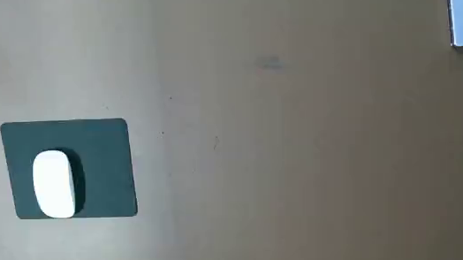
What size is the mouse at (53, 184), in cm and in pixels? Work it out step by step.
Physical size: about 11.0 cm
Opposite edges: (49, 151), (57, 217)
Size in pixels = sqrt((57 - 49)^2 + (217 - 151)^2) = 66 px
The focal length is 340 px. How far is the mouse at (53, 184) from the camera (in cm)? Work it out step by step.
Depth = focal length * physical size / size in pixels = 340 * 11.0 / 66 = 56.7 cm
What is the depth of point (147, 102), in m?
0.534
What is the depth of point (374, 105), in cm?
52.8
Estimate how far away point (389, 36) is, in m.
0.509
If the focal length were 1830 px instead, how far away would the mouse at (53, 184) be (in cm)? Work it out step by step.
Depth = focal length * physical size / size in pixels = 1830 * 11.0 / 66 = 305.0 cm
